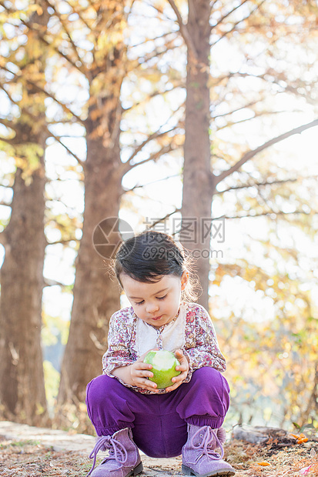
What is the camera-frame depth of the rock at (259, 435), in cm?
310.9
